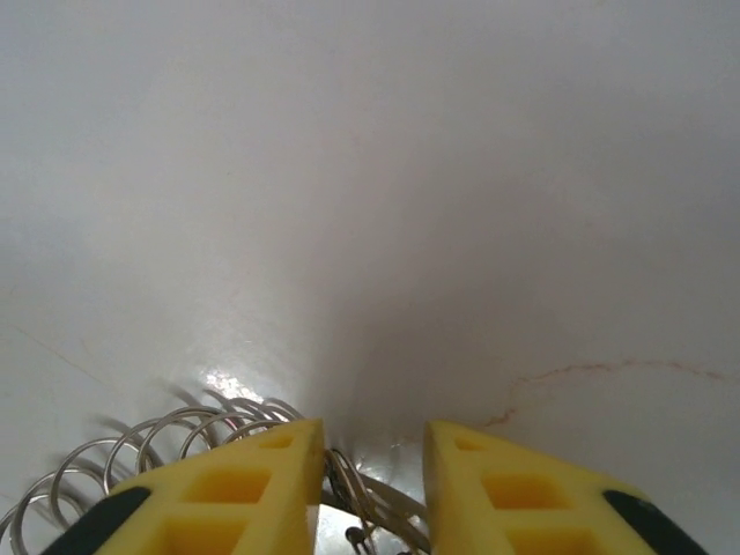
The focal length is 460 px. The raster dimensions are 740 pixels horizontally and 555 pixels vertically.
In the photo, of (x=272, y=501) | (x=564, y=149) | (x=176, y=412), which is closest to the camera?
(x=272, y=501)

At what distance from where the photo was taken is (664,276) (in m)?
0.083

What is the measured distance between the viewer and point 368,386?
0.319 feet

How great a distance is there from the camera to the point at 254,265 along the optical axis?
0.097 metres

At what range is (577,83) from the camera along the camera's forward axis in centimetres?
8.0

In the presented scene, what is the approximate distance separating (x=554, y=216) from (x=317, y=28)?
0.189ft

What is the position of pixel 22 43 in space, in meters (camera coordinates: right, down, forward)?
(-0.076, -0.051, 0.099)

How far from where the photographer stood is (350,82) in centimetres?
8.7

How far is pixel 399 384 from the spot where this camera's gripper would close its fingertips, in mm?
12

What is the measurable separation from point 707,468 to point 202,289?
0.109 metres

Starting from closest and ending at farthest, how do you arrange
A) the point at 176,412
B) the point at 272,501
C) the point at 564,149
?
the point at 272,501, the point at 564,149, the point at 176,412

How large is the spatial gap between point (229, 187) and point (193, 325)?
0.032 m

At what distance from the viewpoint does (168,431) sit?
10.8 cm

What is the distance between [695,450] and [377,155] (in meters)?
0.084

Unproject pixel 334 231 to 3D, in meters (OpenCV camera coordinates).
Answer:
(-0.007, -0.009, 0.093)

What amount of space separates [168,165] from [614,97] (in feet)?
0.290

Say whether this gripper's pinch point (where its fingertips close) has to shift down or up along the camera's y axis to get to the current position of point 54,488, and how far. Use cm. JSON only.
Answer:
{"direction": "down", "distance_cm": 2.1}

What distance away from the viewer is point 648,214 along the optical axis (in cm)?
8.1

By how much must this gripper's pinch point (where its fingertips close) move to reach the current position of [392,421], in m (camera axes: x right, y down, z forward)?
(0.004, -0.003, 0.004)

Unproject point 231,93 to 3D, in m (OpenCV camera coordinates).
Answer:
(-0.028, -0.037, 0.092)

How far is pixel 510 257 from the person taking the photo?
0.286ft

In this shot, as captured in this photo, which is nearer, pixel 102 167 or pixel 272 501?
pixel 272 501

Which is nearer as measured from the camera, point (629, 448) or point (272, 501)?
point (272, 501)

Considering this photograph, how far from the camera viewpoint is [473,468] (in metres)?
0.070

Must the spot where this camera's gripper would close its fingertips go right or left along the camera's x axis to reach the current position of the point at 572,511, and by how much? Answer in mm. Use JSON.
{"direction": "right", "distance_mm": 26}

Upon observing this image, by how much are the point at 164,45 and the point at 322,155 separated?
40mm
